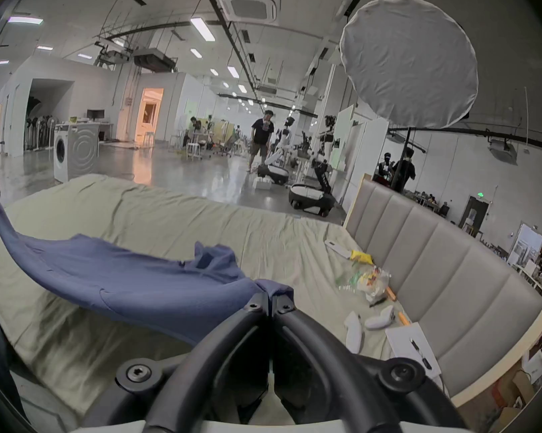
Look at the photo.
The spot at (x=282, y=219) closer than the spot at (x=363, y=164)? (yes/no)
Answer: yes
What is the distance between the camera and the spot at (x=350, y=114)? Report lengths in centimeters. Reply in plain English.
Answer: The distance from the camera to the spot at (x=350, y=114) comes out to 326 cm.
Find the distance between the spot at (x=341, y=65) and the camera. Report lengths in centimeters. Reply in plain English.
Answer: By my estimate, the spot at (x=341, y=65) is 459 cm from the camera.
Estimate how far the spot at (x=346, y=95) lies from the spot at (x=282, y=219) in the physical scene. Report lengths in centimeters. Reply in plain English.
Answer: The segment joining the spot at (x=282, y=219) and the spot at (x=346, y=95) has a length of 603 cm.
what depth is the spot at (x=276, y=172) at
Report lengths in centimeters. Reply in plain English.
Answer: The depth of the spot at (x=276, y=172) is 402 cm.
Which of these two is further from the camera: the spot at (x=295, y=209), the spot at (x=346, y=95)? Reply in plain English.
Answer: Looking at the spot at (x=295, y=209) and the spot at (x=346, y=95), the one further back is the spot at (x=346, y=95).
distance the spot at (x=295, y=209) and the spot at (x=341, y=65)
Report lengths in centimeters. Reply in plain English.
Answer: Measured point to point, the spot at (x=295, y=209) and the spot at (x=341, y=65) are 544 cm apart.
